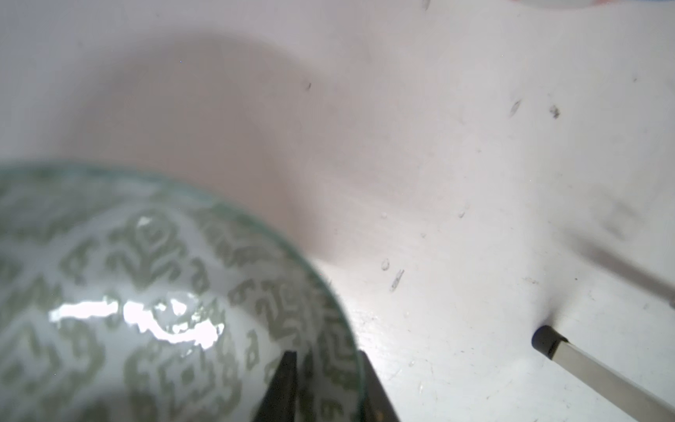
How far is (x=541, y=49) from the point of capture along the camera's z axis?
4.87 inches

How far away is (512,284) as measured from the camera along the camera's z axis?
0.497 feet

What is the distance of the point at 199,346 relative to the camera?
11.3cm

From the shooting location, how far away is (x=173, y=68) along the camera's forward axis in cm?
8.8

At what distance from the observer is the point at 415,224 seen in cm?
12.7

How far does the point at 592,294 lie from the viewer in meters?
0.170

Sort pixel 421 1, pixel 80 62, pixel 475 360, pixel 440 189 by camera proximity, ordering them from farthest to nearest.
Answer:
1. pixel 475 360
2. pixel 440 189
3. pixel 421 1
4. pixel 80 62

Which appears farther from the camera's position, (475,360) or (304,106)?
(475,360)

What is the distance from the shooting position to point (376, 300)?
0.432 feet

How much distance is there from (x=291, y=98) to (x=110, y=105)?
6.1cm

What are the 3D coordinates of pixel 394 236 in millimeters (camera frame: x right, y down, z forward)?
(26, 11, 126)

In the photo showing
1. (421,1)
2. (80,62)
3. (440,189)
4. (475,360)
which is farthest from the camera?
(475,360)

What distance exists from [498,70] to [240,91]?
0.110 meters

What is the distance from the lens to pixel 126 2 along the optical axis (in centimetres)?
8.1

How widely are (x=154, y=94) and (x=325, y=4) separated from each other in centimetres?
6.8

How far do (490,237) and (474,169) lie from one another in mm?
36

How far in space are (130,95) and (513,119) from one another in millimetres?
158

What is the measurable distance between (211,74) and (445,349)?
16.9cm

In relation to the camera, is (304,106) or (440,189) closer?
(304,106)

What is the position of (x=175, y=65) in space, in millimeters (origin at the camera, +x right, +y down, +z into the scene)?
(-56, -47, 88)

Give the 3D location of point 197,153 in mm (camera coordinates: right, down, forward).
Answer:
(-52, -20, 96)

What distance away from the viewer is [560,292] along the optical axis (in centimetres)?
16.3
